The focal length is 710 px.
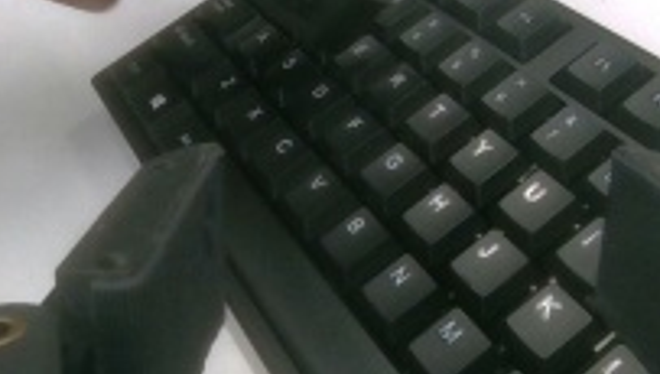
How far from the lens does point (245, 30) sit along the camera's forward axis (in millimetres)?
242

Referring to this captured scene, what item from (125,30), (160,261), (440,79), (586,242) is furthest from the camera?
(125,30)

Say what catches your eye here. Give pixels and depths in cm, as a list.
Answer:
- keyboard (508, 196): 16.9 cm

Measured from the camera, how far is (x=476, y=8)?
8.24 inches

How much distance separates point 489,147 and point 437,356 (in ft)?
0.18

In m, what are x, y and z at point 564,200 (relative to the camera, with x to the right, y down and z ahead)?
(0.054, 0.003, 0.163)

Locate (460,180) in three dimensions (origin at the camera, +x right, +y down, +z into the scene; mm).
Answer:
(33, -2, 178)

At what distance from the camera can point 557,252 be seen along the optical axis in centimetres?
15.7

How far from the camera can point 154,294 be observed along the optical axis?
7.4 cm

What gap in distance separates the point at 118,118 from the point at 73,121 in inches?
1.52

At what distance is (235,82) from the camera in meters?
0.23

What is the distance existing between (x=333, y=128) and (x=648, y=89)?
0.275ft

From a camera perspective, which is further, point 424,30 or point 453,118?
point 424,30

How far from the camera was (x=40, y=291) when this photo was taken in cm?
22.4

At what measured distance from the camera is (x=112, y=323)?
0.230 ft

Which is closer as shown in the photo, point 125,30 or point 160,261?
point 160,261

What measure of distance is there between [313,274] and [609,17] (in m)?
0.13

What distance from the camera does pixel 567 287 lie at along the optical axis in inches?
6.14
